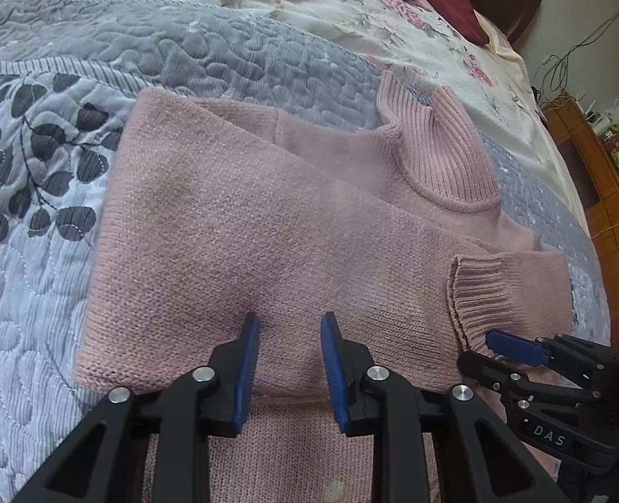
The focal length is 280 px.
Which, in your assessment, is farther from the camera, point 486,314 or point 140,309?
point 486,314

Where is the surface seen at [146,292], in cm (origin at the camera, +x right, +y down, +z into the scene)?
(-6.0, 1.5, 9.2)

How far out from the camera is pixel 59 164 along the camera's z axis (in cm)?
10.6

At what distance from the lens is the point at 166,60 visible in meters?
0.15

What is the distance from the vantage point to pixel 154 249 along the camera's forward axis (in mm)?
100

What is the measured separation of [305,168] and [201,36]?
0.484ft

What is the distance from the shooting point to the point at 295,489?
9.9 centimetres

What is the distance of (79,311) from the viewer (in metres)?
0.09

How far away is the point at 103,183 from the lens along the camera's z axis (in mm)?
119

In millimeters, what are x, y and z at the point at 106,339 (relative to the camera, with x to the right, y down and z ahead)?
(-69, 31, 76)

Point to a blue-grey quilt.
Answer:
[12, 219]

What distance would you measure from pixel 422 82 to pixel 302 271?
32.8 cm

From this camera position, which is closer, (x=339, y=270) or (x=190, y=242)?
(x=190, y=242)

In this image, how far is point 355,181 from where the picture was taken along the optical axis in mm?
205

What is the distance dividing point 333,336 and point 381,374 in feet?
0.10

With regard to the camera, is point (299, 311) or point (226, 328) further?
point (299, 311)

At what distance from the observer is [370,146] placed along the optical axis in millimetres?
209

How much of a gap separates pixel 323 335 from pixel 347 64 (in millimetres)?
276
